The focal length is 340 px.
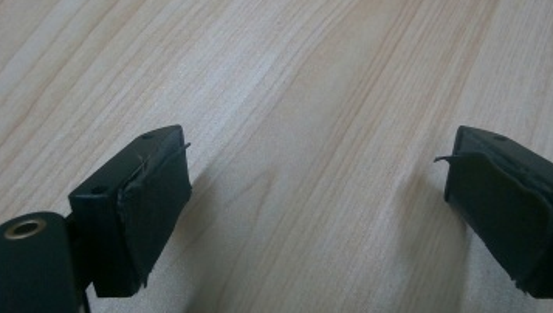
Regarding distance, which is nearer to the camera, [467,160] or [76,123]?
[467,160]

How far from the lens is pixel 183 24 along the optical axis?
133mm

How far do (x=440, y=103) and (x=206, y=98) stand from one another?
0.269ft

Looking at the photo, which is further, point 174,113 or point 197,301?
point 174,113

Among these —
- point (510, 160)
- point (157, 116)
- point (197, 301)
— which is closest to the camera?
point (510, 160)

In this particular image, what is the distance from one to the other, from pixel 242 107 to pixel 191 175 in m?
0.029

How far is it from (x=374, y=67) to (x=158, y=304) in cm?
10.3

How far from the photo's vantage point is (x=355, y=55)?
124mm

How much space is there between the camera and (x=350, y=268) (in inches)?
3.71

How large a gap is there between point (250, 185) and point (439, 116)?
68 mm

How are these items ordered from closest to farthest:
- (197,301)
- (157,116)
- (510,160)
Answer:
(510,160), (197,301), (157,116)

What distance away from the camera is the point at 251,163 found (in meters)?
0.108

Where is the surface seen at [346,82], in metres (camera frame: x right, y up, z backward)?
(0.025, 0.026, -0.119)

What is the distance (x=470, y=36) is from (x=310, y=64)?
6.4 cm

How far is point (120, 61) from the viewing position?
0.414ft

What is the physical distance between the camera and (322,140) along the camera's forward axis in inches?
4.35

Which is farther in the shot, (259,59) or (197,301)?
(259,59)

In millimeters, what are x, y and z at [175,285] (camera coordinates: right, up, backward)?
(-28, -36, -94)

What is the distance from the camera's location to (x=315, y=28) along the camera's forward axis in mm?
129

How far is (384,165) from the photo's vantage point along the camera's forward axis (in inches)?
4.19

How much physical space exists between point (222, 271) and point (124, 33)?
9.8 centimetres

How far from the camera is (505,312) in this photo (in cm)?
8.9

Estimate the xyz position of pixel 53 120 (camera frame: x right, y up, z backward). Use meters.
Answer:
(-0.076, 0.012, -0.117)
